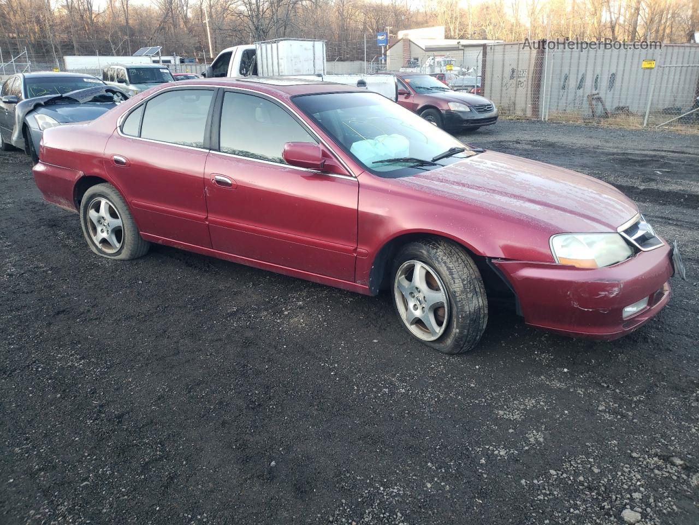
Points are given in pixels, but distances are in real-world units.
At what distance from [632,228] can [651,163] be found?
7.22m

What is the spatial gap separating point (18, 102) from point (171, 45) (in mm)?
48139

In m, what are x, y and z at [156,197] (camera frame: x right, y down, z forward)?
(-1.57, -0.53, 4.29)

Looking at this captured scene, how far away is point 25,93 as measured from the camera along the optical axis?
9859mm

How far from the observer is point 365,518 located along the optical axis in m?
2.12

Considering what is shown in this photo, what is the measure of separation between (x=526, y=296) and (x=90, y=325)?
9.59 ft

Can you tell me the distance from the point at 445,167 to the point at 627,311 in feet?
4.90

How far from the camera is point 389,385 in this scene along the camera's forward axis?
2988 mm

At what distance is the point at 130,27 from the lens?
53875mm

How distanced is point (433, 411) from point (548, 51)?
17.0 meters

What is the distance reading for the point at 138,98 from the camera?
4559 mm

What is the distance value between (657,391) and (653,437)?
16.9 inches

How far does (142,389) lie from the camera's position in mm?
2980

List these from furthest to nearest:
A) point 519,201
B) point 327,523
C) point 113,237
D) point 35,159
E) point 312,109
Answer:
point 35,159 → point 113,237 → point 312,109 → point 519,201 → point 327,523

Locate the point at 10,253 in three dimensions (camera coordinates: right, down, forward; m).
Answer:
(-3.32, -0.09, 5.16)

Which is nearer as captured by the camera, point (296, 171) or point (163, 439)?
point (163, 439)

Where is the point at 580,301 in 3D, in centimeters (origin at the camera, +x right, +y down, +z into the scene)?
(124, 21, 284)

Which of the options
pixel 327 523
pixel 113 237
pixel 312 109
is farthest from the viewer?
pixel 113 237

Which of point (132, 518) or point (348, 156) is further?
point (348, 156)

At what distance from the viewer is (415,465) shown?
239 centimetres

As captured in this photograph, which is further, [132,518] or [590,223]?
[590,223]

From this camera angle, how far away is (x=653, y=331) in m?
3.49

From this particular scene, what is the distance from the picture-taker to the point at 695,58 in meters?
16.5
